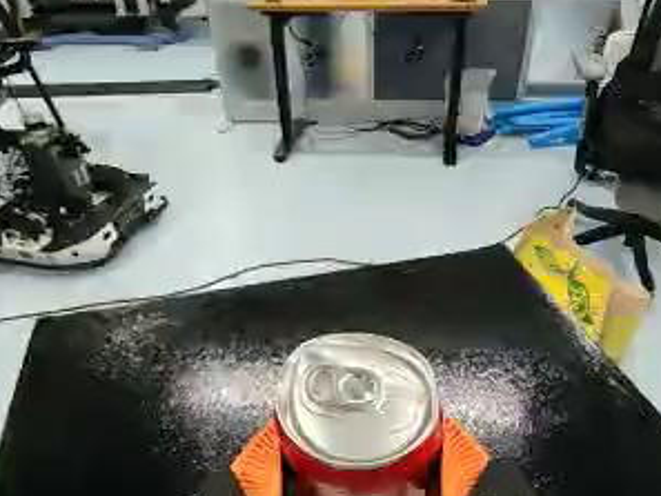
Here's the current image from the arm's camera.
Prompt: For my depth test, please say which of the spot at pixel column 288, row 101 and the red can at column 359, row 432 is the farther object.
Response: The spot at pixel column 288, row 101 sits farther back.

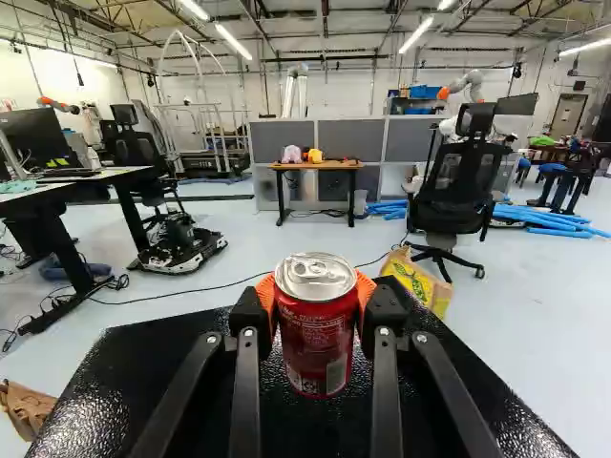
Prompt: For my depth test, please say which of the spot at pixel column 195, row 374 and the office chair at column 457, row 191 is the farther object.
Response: The office chair at column 457, row 191 sits farther back.

